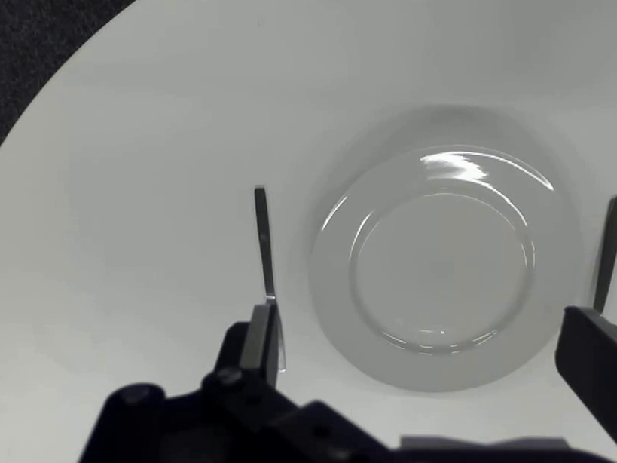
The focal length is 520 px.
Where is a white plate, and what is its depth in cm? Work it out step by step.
Position in the image: (440, 301)
Edges: (310, 268), (578, 268)
Apparent size = 578 - 310 = 268 px
Physical size: about 25.2 cm
Depth = focal length * physical size / apparent size = 520 * 25.2 / 268 = 48.9 cm
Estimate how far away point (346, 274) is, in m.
0.499
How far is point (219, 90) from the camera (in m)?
0.463
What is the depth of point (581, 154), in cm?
46.5
